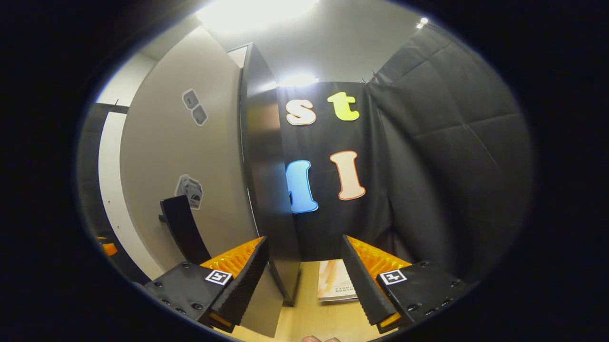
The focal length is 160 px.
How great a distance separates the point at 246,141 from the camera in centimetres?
27.8

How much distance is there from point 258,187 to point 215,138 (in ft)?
0.490

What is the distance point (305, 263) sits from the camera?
725mm

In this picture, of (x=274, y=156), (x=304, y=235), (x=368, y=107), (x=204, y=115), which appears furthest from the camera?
(x=368, y=107)

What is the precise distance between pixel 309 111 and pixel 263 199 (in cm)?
78.0

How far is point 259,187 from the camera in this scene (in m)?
0.316

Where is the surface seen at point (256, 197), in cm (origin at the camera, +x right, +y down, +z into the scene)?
(-9.9, 5.2, 29.1)

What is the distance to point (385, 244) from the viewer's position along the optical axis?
0.788 meters

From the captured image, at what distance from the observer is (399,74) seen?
52.8 cm

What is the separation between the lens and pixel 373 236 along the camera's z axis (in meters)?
0.820

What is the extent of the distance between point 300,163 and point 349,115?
521mm

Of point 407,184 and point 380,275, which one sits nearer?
point 380,275

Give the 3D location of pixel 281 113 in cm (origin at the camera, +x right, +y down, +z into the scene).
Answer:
(-15.2, -43.5, 86.4)

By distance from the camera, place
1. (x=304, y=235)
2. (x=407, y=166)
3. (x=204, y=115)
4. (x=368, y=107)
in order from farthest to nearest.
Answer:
(x=368, y=107) → (x=304, y=235) → (x=407, y=166) → (x=204, y=115)

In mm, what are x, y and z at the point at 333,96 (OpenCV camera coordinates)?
(199, -635, 932)

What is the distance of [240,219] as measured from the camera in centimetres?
24.6

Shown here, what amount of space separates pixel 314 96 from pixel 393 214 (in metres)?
1.015

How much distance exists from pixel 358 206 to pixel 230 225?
2.518 ft

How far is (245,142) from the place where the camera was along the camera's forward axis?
278 millimetres

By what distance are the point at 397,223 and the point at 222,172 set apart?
0.891m

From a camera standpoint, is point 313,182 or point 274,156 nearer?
point 274,156

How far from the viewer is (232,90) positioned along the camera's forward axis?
0.247 m
